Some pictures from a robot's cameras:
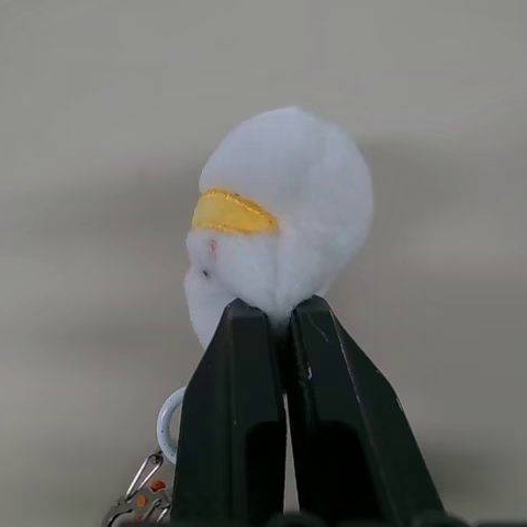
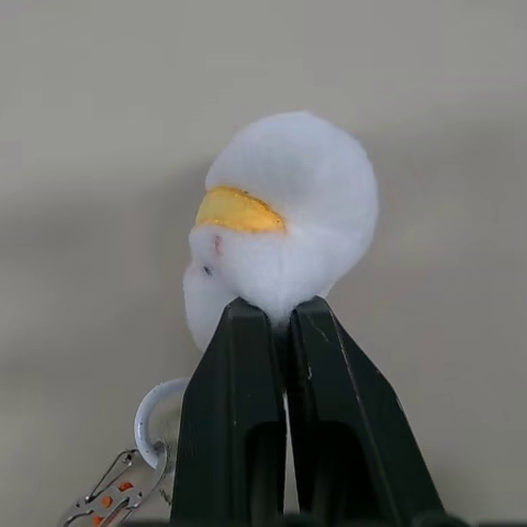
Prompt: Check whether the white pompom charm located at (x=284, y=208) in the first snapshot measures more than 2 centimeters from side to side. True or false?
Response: true

